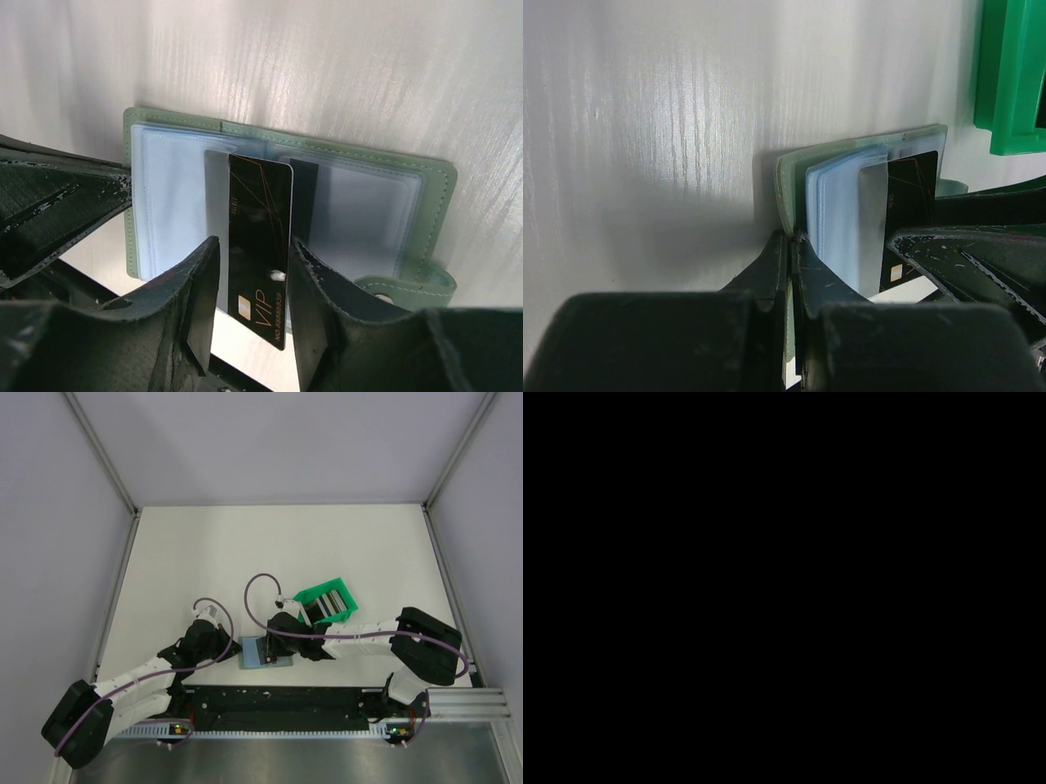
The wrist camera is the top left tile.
**Question:** Distance from the end of the fingers to the card holder @ (360,204), please. (in inches) Round it. Write numbers in words.
**Answer:** Two inches

**Question:** aligned with the black card @ (260,220) within 1 inch? Reply YES or NO.
**Answer:** YES

